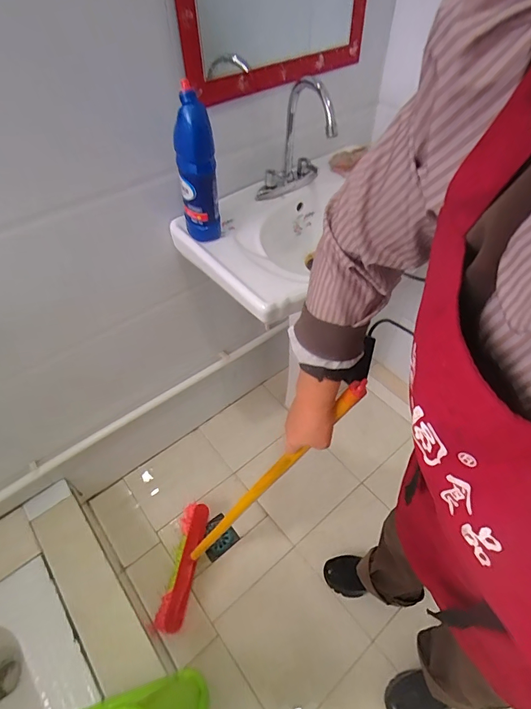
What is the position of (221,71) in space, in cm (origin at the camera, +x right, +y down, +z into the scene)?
(-10.7, -69.2, 95.7)

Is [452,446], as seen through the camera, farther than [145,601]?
No

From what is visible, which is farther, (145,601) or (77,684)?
(145,601)

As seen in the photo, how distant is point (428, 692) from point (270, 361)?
1.07 meters

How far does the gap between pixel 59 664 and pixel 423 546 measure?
0.90 meters

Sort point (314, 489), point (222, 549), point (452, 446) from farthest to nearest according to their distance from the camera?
1. point (314, 489)
2. point (222, 549)
3. point (452, 446)

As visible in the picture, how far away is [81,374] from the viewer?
98.6 cm

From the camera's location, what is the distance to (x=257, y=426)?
4.940 ft

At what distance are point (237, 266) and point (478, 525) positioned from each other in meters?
0.66

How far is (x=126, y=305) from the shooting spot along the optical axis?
3.125ft

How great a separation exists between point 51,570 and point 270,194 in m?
1.08

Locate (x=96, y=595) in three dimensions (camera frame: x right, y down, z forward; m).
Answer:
(-0.424, 0.605, 0.984)

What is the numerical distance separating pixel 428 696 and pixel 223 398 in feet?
3.35

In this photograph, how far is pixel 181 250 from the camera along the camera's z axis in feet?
2.92

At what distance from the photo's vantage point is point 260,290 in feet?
2.42

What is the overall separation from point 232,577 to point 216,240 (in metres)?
0.94

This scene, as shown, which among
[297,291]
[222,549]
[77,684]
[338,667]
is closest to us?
[297,291]

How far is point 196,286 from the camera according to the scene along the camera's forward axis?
104.7 cm

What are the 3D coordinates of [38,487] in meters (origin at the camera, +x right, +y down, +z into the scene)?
(-0.661, 0.386, 1.140)

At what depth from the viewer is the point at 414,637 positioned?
3.336 ft

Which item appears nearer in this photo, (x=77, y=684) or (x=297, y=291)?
(x=297, y=291)

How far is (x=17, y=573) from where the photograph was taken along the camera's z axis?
100.3cm

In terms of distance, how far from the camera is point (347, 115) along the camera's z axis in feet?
3.38
